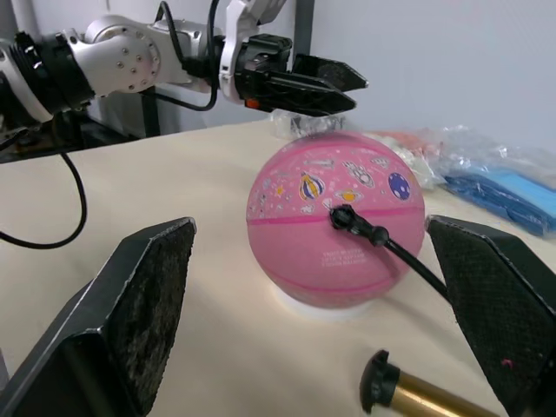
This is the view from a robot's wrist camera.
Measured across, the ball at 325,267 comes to 15.7 cm.
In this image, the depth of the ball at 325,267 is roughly 27.5 cm.
